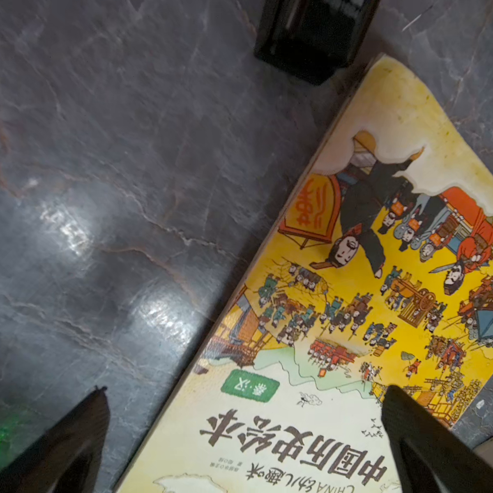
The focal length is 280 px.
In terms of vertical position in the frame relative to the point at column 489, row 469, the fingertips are further up.
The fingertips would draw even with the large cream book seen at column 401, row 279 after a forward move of 0.061 meters.
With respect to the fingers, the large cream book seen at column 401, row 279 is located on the right.
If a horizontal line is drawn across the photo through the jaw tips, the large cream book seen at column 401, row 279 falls above it.
